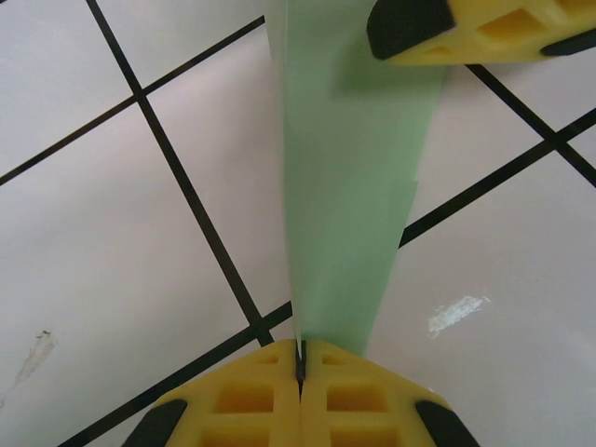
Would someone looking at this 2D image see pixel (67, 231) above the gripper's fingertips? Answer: Yes
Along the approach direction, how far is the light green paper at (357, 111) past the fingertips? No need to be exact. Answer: Roughly 5 centimetres
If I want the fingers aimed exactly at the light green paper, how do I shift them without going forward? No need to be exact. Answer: Right: 2 centimetres; up: 5 centimetres
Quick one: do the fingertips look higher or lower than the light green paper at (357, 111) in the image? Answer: Lower
